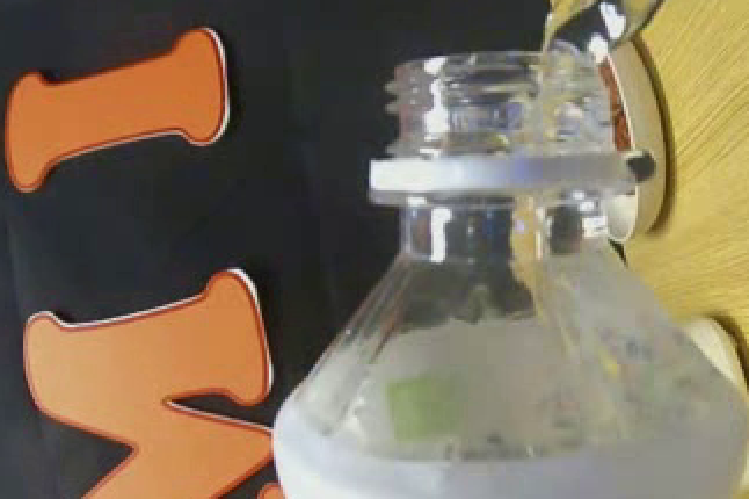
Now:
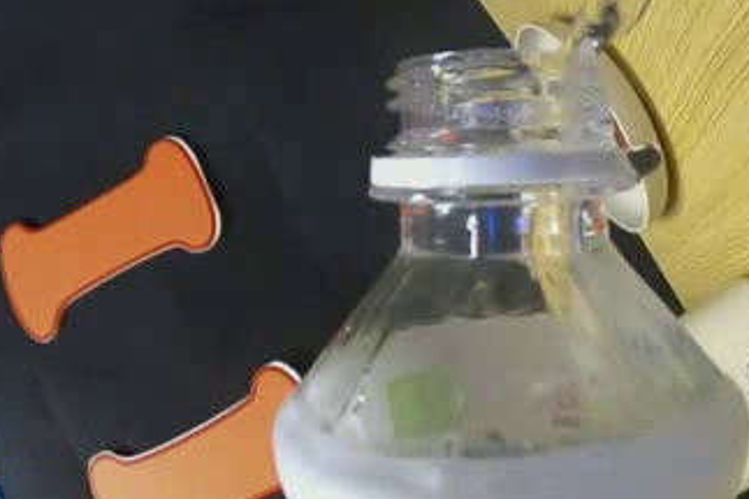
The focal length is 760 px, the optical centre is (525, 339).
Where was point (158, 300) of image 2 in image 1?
[144, 179]
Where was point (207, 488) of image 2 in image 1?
[135, 374]
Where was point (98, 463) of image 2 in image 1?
[38, 322]
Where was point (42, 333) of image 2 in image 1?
[25, 182]
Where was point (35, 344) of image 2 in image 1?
[15, 192]
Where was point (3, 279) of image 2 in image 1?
[5, 123]
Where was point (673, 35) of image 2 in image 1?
[708, 62]
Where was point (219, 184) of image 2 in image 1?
[237, 85]
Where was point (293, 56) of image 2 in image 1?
out of view
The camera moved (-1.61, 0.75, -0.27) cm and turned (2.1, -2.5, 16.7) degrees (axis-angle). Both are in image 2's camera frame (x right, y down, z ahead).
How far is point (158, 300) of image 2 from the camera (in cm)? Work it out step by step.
Match in image 1: (144, 179)
Lens distortion: too large to triangulate
Estimated depth ≈ 75.3 cm
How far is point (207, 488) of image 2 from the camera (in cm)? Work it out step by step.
Match in image 1: (135, 374)
Lens distortion: too large to triangulate
Estimated depth ≈ 73.1 cm
